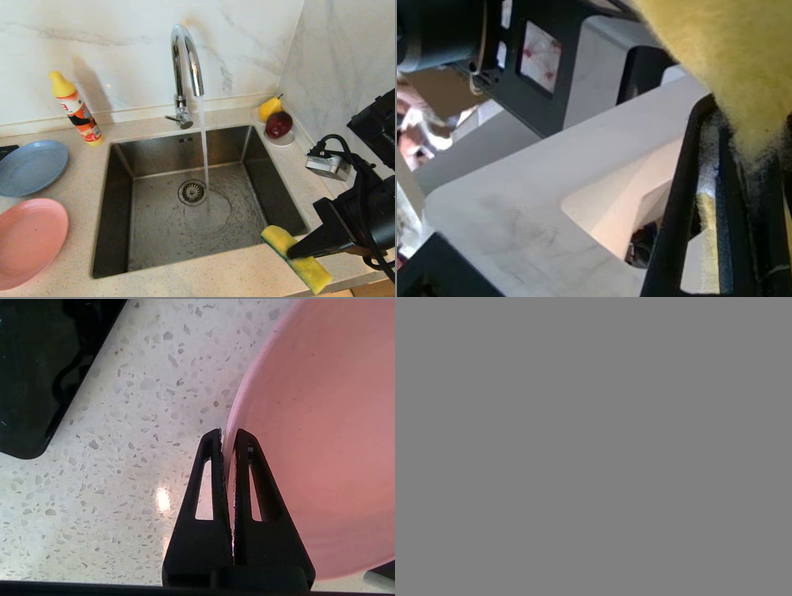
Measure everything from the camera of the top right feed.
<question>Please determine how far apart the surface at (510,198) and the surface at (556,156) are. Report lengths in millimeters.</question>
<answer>42 millimetres</answer>
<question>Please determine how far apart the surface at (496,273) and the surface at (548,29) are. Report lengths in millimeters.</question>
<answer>320 millimetres</answer>
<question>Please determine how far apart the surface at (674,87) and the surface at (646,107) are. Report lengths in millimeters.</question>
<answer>39 millimetres</answer>
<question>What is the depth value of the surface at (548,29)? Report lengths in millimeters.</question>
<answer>544 millimetres</answer>
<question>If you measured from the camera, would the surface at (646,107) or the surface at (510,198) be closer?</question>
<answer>the surface at (510,198)</answer>
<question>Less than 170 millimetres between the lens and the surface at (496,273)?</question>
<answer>no</answer>
